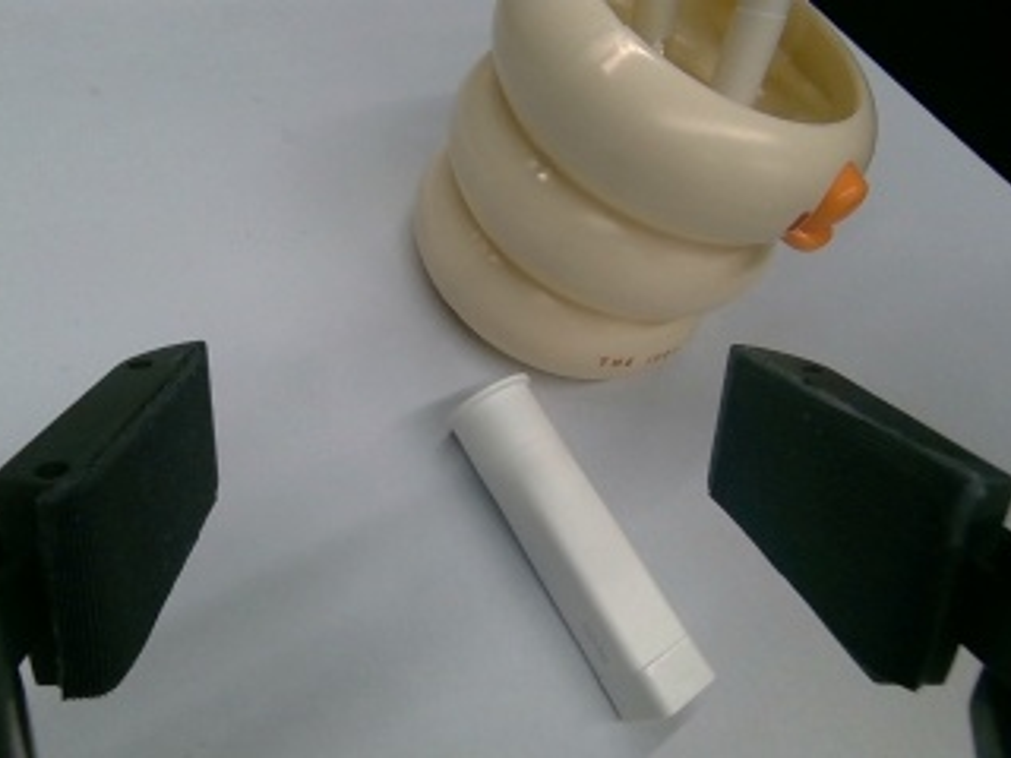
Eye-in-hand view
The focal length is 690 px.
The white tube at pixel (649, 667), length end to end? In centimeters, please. Roughly 8.6 cm at its longest.
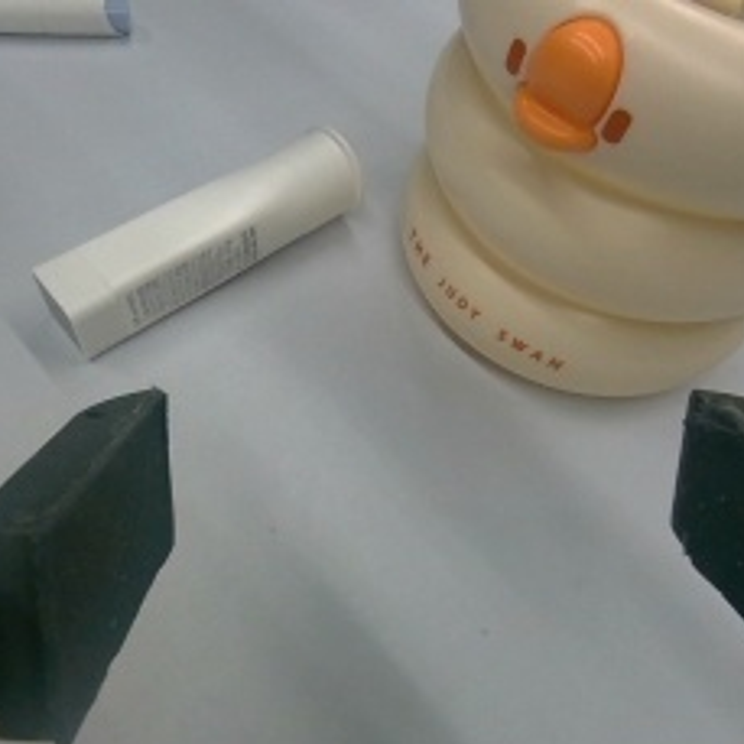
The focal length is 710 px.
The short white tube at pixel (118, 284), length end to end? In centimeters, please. Roughly 8.8 cm at its longest.
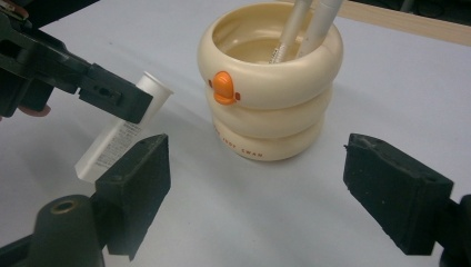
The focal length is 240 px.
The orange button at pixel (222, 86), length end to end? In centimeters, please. Roughly 2.0 cm at its longest.
